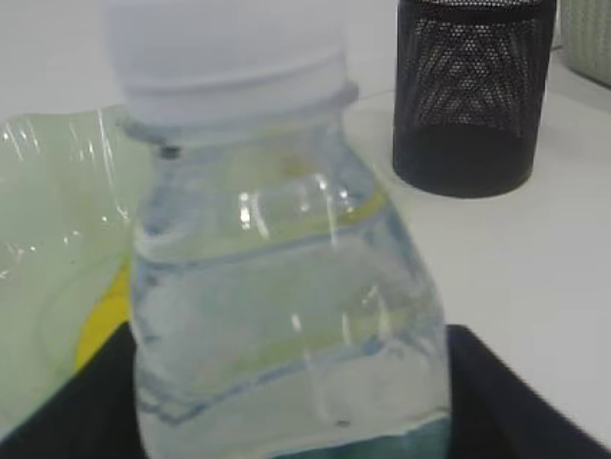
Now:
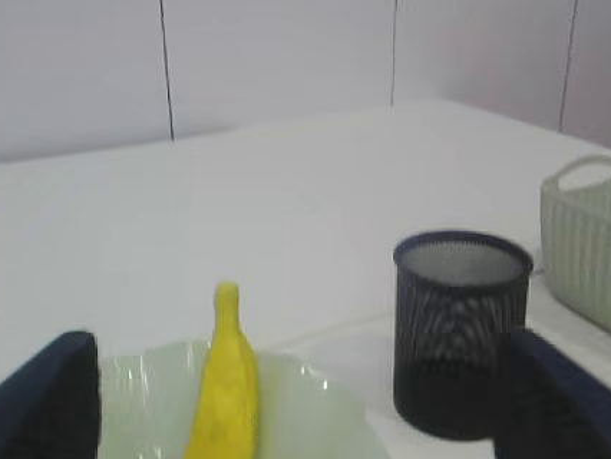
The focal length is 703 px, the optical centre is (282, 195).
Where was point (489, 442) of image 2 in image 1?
[504, 195]
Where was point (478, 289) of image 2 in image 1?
[500, 9]
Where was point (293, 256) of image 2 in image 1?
[278, 46]
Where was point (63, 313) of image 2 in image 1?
[21, 102]
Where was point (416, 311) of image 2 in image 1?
[423, 50]
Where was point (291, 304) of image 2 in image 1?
[278, 88]
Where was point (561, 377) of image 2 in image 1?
on the gripper
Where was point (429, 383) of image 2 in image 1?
[436, 136]
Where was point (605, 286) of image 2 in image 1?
out of view
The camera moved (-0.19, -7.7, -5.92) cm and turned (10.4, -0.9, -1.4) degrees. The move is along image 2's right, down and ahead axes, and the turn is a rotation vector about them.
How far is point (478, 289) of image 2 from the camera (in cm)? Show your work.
Same point in image 1: (500, 9)
Lens distortion: small
Without the rotation = (500, 9) rotated by (-10.4, 0.9, 1.4) degrees = (508, 145)
Shift in y = 145 − 289 = -144 px
Pixels from centre = 145 − 195 = -50 px
Depth = (focal length × move down − pixels from centre × move ahead) ÷ shift = (703 × (-7.7) − (-50) × (-5.92)) ÷ (-144) = (-5413.1 − 296) ÷ (-144) = -5709.1 ÷ (-144) = 39.6 cm
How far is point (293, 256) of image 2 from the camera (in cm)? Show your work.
Same point in image 1: (278, 46)
Lens distortion: small
Without the rotation = (278, 46) rotated by (-10.4, 0.9, 1.4) degrees = (291, 176)
Shift in y = 176 − 256 = -80 px
Pixels from centre = 176 − 195 = -19 px
Depth = (focal length × move down − pixels from centre × move ahead) ÷ shift = (703 × (-7.7) − (-19) × (-5.92)) ÷ (-80) = (-5413.1 − 112.48) ÷ (-80) = -5525.58 ÷ (-80) = 69.1 cm
